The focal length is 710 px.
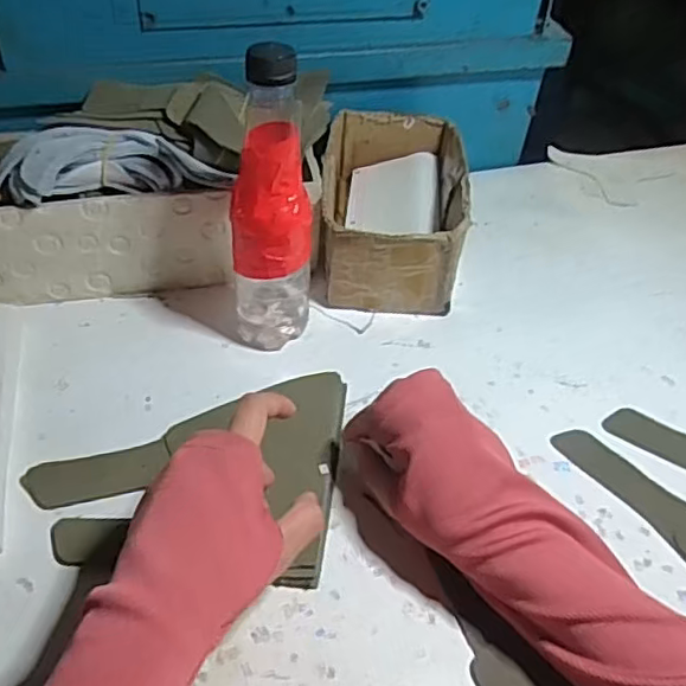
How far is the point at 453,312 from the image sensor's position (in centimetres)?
58.1

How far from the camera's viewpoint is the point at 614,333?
0.561m

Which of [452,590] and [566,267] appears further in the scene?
[566,267]

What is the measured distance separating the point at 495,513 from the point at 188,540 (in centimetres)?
16.4

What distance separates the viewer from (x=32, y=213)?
0.501 m

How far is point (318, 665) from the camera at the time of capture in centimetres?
37.8

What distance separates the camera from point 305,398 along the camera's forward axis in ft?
1.626

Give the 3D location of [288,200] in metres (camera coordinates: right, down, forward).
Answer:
(-0.036, -0.092, 0.458)

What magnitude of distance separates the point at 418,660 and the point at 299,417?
16.9 centimetres

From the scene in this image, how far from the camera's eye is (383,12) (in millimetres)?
589

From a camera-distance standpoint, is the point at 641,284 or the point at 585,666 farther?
the point at 641,284

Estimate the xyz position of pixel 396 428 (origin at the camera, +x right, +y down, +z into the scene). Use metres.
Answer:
(0.030, 0.048, 0.403)

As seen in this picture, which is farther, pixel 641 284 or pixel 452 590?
pixel 641 284

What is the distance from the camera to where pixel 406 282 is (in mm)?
552

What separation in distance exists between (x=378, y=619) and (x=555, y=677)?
9.5 cm

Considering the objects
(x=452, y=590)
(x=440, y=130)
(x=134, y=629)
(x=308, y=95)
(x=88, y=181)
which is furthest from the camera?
(x=440, y=130)

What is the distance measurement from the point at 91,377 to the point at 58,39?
10.21 inches

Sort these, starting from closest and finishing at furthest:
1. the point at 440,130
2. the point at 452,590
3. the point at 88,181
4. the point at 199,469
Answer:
the point at 199,469 → the point at 452,590 → the point at 88,181 → the point at 440,130

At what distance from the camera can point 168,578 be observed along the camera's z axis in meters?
0.307

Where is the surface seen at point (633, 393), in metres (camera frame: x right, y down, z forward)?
(0.212, 0.037, 0.531)

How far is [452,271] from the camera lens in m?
0.549

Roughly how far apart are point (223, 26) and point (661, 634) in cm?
50.7

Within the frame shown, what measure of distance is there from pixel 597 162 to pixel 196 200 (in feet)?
1.457
